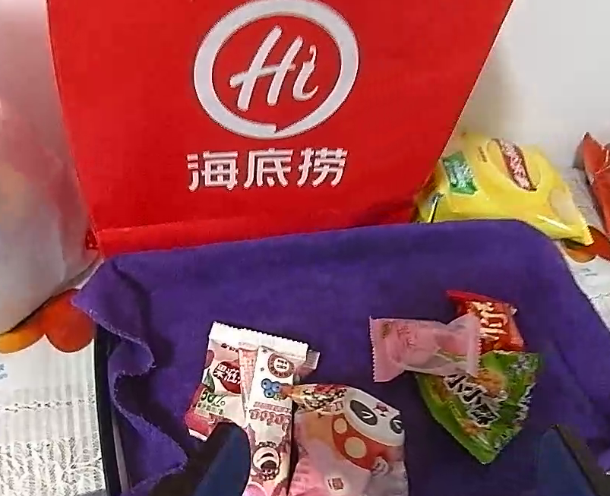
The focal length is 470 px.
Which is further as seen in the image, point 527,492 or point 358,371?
point 358,371

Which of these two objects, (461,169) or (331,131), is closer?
(331,131)

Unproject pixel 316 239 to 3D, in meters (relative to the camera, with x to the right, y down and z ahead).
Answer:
(0.008, -0.006, 0.316)

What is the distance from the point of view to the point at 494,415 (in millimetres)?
248

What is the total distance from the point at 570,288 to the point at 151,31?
330 millimetres

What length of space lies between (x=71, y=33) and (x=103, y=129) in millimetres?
59

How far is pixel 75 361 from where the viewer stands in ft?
0.897

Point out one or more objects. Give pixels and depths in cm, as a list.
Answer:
- green crinkled packet (483, 402): 25.1 cm
- purple towel (327, 266): 32.7 cm
- small snack packs (327, 432): 21.0 cm
- pale pink wrapped candy (421, 346): 27.2 cm
- red sachet (491, 319): 29.5 cm
- pink panda-print pouch (354, 463): 20.1 cm

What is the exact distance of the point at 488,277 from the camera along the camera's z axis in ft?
1.136

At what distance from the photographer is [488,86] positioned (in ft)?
1.342

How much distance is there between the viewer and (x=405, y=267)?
1.119 ft

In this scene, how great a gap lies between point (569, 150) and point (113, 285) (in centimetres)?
50.9

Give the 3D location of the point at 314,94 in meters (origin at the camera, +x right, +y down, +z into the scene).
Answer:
(0.003, -0.082, 0.243)

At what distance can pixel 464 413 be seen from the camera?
25.4 cm

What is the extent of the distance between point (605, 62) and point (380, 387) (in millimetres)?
423

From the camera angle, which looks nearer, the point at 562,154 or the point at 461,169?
the point at 461,169

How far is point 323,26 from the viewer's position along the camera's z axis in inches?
8.32

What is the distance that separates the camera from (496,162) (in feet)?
1.269
